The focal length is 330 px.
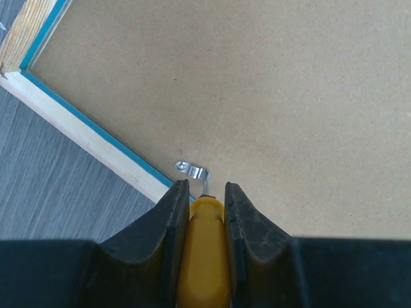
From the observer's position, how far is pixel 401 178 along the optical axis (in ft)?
0.675

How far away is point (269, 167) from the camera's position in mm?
213

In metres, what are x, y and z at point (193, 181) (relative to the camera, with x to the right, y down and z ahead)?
(-0.008, 0.019, 0.223)

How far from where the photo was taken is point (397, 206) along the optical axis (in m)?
0.212

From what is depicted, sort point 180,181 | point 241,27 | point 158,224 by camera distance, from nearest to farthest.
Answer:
point 158,224 → point 180,181 → point 241,27

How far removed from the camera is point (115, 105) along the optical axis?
8.32 inches

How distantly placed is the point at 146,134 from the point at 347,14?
138 millimetres

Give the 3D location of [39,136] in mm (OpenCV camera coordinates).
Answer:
(-116, -13, 232)

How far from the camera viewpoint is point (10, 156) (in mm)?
238

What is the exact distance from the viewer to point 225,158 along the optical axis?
0.705ft

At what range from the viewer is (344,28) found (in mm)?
183

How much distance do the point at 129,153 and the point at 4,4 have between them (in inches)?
4.81

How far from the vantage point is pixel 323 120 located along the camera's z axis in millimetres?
200

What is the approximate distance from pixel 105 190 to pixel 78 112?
6.0cm

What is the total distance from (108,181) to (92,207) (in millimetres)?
26

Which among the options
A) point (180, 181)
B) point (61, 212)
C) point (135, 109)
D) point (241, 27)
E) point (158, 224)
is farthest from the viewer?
point (61, 212)

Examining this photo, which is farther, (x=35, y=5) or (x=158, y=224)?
(x=35, y=5)

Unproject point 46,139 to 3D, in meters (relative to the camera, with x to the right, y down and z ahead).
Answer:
(-0.111, -0.011, 0.232)

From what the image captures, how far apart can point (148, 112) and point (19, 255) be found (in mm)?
182

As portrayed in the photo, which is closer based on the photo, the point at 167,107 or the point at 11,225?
the point at 167,107

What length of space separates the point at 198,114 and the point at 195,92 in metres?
0.014

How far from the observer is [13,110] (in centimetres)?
22.8

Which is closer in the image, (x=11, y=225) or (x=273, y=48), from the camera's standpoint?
(x=273, y=48)
